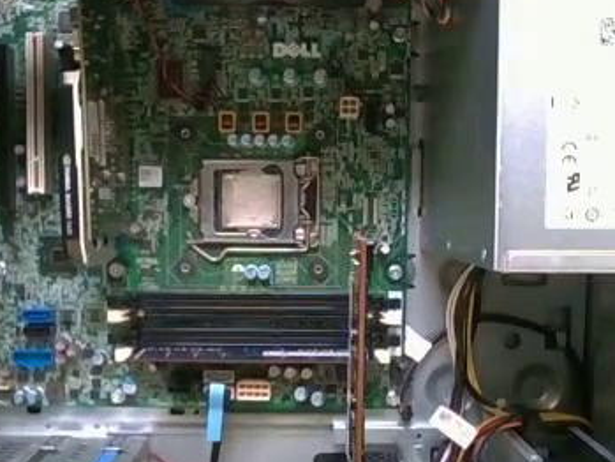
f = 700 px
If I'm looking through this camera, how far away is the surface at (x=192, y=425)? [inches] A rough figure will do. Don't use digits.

sixteen inches

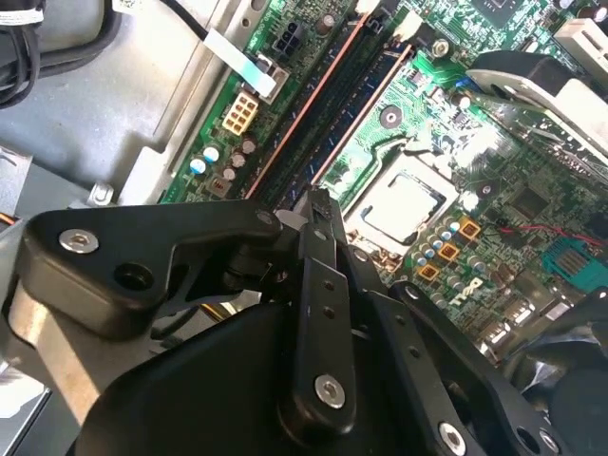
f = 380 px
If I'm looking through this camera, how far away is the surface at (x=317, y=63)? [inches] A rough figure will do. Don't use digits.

seven inches

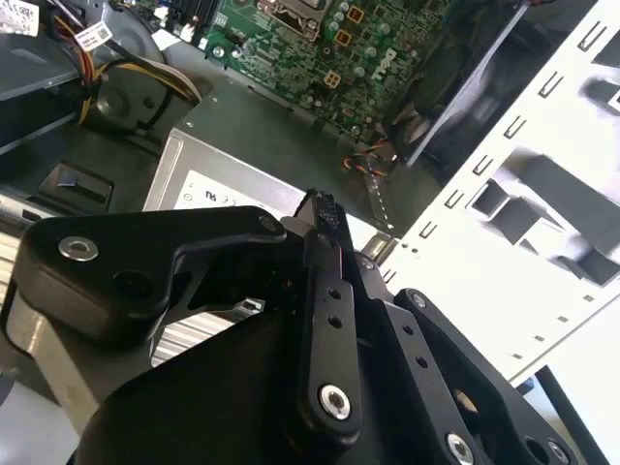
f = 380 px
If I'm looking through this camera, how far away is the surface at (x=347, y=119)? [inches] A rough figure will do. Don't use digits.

thirteen inches

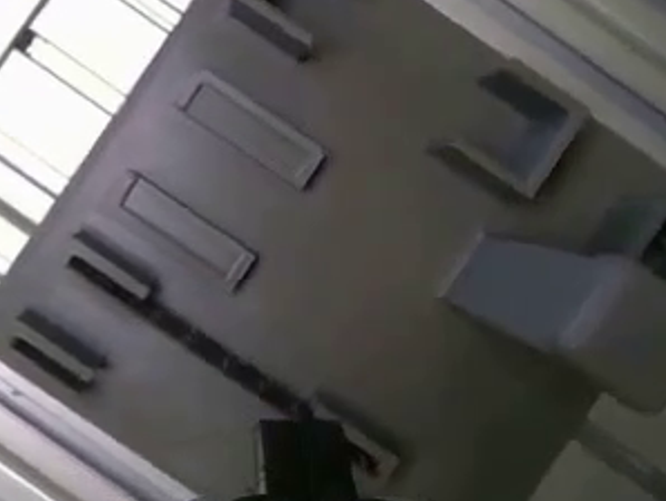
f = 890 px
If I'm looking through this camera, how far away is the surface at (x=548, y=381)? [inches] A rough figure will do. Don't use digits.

fourteen inches

